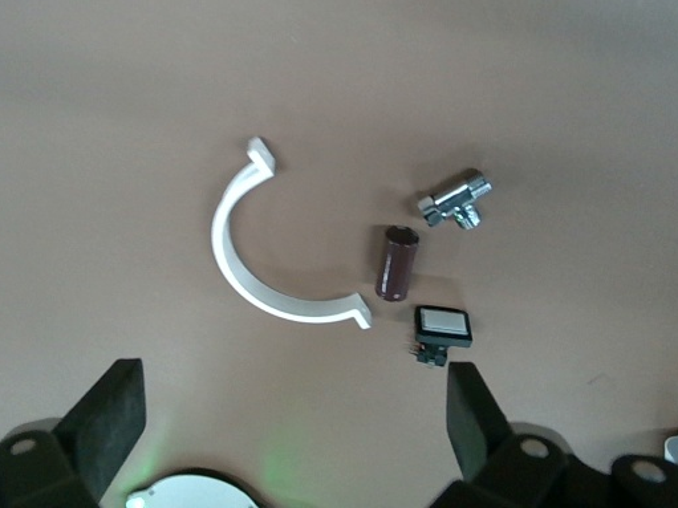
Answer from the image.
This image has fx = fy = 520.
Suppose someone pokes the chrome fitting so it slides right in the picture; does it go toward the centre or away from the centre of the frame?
away from the centre
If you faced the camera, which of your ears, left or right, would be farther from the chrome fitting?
right
